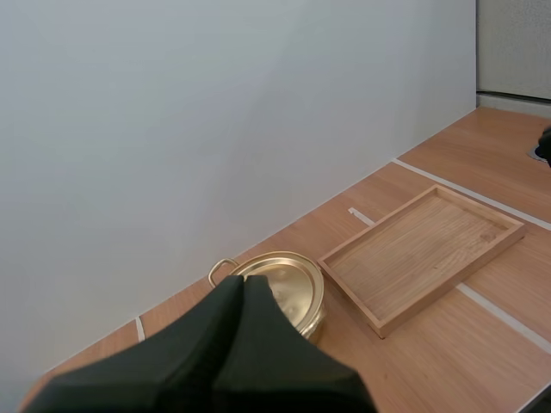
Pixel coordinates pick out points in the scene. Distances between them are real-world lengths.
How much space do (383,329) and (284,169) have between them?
309 mm

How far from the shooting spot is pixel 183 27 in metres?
0.439

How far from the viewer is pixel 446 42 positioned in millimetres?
665

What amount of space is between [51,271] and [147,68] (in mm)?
331

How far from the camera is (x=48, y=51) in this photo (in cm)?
38.5

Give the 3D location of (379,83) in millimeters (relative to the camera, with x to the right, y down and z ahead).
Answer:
(187, -221, 627)

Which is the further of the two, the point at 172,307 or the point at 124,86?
the point at 172,307

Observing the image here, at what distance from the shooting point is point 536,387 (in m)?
0.362

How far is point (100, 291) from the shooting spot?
1.791 ft

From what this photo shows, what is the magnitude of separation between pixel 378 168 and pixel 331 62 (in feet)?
0.861

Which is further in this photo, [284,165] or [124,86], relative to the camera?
[284,165]

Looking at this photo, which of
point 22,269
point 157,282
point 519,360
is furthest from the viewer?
point 157,282

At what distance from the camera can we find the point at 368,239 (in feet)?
2.025

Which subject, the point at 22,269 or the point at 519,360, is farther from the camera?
the point at 22,269

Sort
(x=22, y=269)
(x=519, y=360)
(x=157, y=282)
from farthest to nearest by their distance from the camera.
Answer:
(x=157, y=282)
(x=22, y=269)
(x=519, y=360)

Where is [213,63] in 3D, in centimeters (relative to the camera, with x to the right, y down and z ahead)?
(-9.3, -19.7, 47.7)

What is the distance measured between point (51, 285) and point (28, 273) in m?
0.036

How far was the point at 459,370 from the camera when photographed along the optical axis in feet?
1.319

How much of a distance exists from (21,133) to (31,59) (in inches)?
3.50

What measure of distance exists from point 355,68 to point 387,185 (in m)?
0.258

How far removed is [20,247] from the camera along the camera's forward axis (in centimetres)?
46.3

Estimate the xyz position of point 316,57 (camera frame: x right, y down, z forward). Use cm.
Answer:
(6.0, -23.6, 54.7)

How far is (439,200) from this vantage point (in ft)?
2.035
